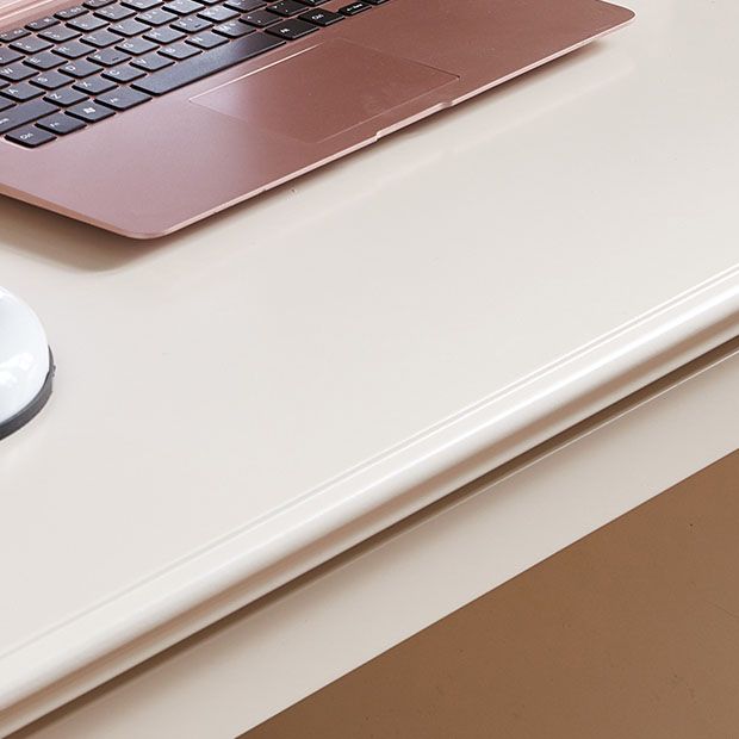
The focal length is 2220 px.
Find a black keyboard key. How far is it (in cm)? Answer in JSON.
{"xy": [207, 63], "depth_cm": 116.1}
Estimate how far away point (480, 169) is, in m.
1.10
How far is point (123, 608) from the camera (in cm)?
85.5
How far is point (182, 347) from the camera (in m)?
0.98
